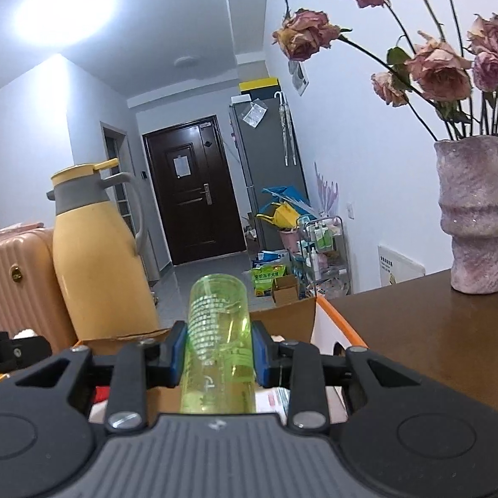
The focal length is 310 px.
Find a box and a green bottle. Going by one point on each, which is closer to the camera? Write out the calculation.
Box: pixel (286, 287), depth ≈ 212.1 cm
Green bottle: pixel (218, 375), depth ≈ 11.0 cm
Depths: 11.0 < 212.1
Answer: green bottle
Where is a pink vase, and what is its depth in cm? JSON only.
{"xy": [475, 198], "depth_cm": 33.1}
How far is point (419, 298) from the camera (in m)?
0.432
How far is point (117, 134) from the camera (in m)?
3.764
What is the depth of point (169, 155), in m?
4.629
